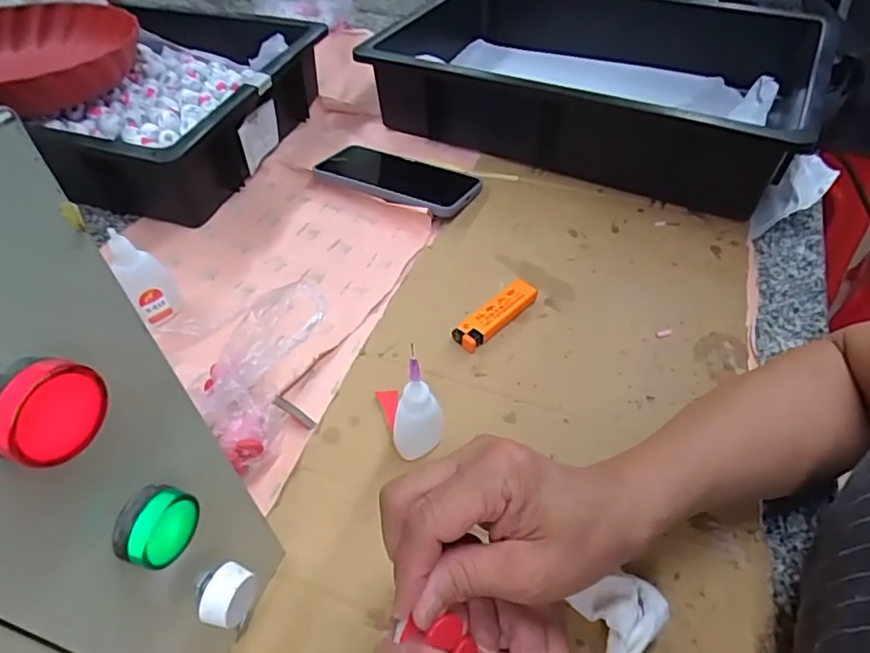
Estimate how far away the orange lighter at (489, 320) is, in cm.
44.8
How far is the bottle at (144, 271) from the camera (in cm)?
43.5
